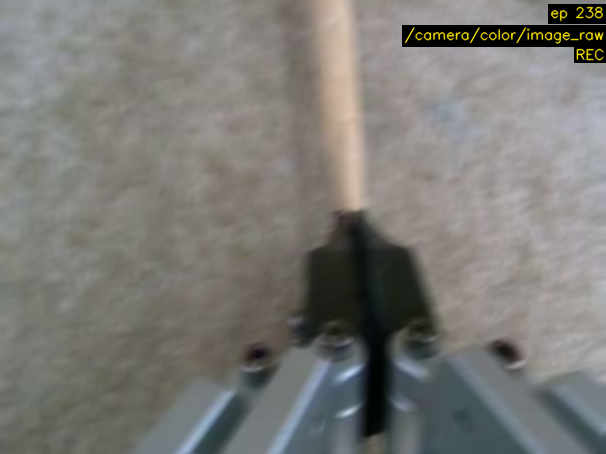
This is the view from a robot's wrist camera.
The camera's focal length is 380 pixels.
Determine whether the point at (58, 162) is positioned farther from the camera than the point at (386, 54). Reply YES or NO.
NO.

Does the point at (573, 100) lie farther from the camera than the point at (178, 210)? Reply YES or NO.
YES.

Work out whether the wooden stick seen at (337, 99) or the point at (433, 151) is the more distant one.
The point at (433, 151).

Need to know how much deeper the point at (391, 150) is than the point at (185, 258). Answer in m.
Around 0.036 meters.

